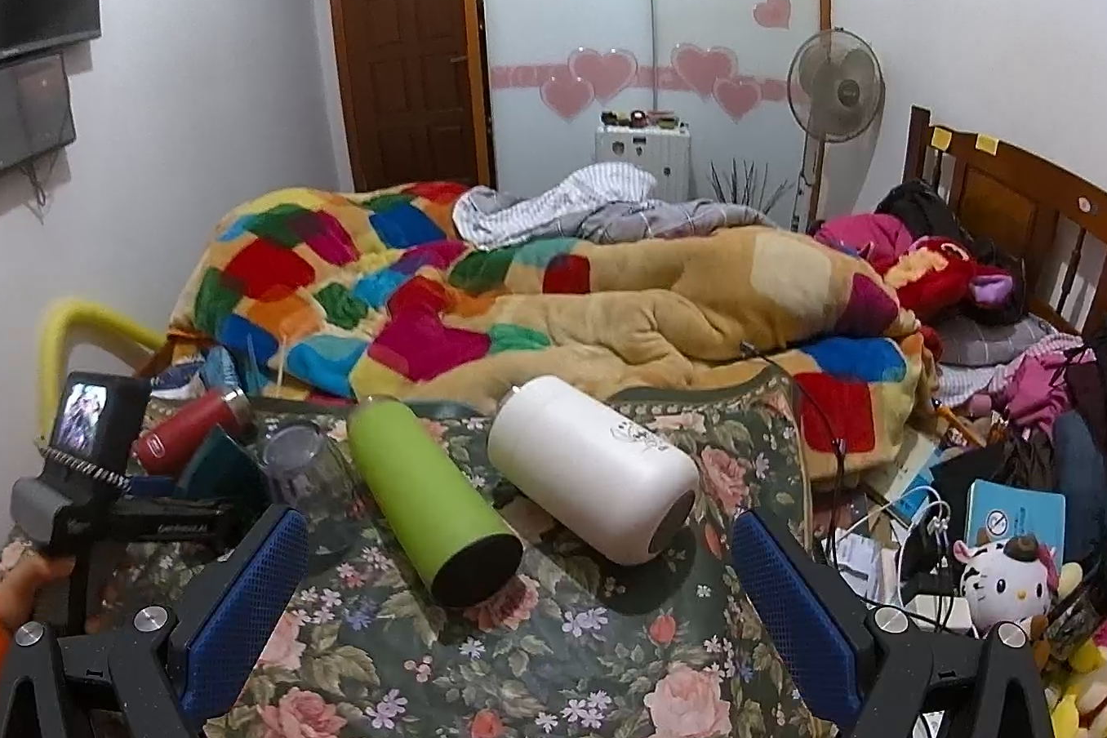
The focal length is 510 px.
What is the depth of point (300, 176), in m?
2.403
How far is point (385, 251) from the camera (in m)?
1.019
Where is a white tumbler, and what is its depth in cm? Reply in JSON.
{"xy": [614, 481], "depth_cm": 29.0}
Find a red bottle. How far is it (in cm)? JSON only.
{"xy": [170, 444], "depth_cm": 38.7}
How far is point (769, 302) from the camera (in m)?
0.628
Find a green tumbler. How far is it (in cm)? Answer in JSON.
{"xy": [451, 532], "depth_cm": 28.6}
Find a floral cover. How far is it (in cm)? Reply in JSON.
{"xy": [610, 724], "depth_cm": 23.5}
